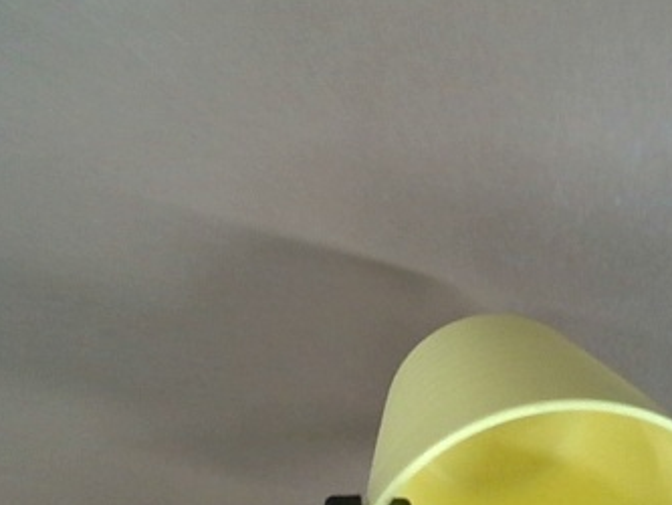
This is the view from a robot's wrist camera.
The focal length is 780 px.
The camera sees the surface at (91, 91) at a depth of 23 cm.
Straight-line distance, the surface at (140, 445) to the surface at (200, 421): 2 cm.
From the lens, the surface at (513, 213) is about 23 cm away.
The real-world distance between the surface at (79, 245) and the surface at (91, 91) is approximately 4 cm.
The depth of the surface at (79, 245) is 24 cm.
The range from the camera to the surface at (140, 445) is 25 cm.
